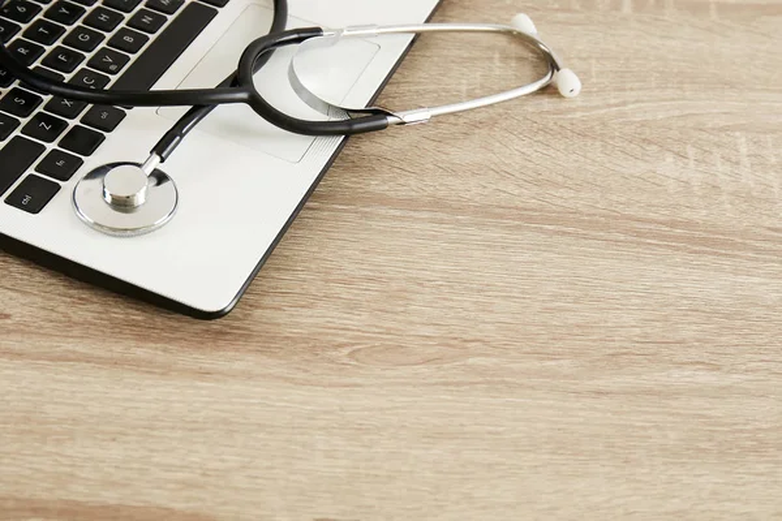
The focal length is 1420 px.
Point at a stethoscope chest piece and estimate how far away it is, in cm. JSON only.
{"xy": [125, 199], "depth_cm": 57.3}
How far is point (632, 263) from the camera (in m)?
0.613
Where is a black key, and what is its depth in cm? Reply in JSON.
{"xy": [44, 128], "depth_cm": 59.7}
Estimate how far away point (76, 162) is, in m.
0.589
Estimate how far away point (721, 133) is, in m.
0.677
